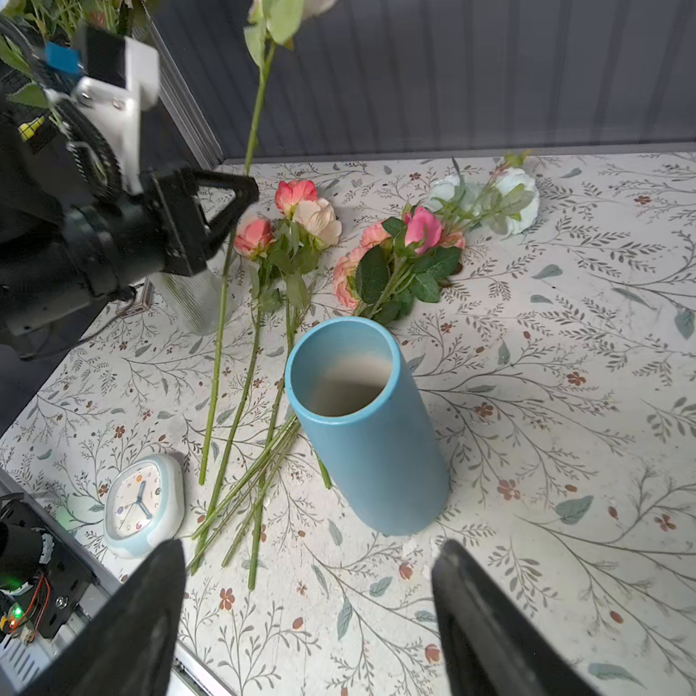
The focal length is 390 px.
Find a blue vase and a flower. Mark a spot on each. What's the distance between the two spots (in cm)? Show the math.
Blue vase: pixel (366, 448), depth ≈ 22.9 cm
Flower: pixel (254, 240), depth ≈ 63.0 cm
Difference across the image ≈ 24.2 cm
Depth difference = 63.0 − 22.9 = 40.1 cm
Straight-line distance = √(difference across the image² + depth difference²) = √(24.2² + 40.1²) = 46.8 cm
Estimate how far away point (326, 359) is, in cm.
26.2
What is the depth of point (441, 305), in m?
0.487
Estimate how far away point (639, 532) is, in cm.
30.7
